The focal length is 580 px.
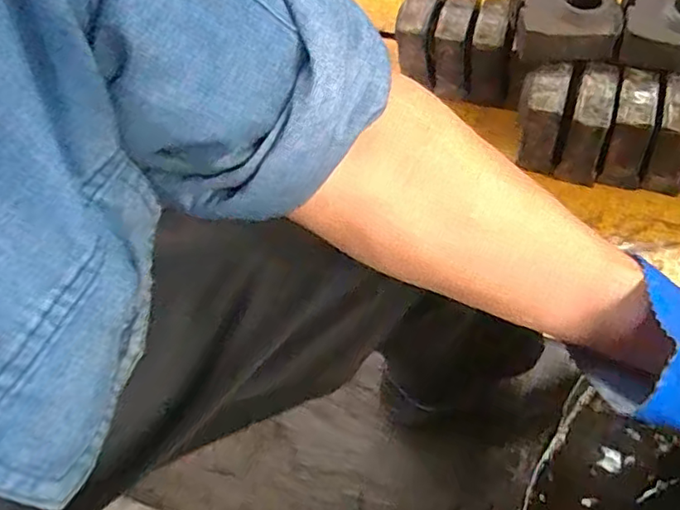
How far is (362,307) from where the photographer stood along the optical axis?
40.6cm

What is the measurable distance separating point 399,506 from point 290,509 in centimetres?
13.3

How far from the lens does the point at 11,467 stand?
24.6 cm

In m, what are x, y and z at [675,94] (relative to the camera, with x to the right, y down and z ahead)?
(0.562, -0.263, 0.855)

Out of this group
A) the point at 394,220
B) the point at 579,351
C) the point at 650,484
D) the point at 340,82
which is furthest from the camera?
the point at 650,484

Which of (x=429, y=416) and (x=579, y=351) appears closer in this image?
(x=579, y=351)

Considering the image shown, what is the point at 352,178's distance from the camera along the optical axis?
296mm

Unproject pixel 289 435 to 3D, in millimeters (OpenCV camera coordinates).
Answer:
(-53, 231, 851)

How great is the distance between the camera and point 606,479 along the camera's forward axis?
0.46 metres

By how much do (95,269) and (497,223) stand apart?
18.5cm

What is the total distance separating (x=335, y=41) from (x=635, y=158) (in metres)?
0.82

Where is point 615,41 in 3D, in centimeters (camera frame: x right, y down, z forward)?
(47.3, -36.3, 88.4)

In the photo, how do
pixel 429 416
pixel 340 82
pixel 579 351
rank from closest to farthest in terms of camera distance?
1. pixel 340 82
2. pixel 579 351
3. pixel 429 416

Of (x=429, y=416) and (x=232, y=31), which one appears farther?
(x=429, y=416)

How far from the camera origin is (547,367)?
78.0cm

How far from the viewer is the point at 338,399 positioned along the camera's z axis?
0.86 meters

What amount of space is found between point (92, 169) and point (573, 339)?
0.26 metres

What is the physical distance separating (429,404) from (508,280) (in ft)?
1.48

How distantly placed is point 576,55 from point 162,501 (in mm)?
906

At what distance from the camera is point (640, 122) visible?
0.84 metres

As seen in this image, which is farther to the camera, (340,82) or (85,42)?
(340,82)

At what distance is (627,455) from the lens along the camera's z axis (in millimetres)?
461

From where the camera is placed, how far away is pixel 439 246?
11.97 inches
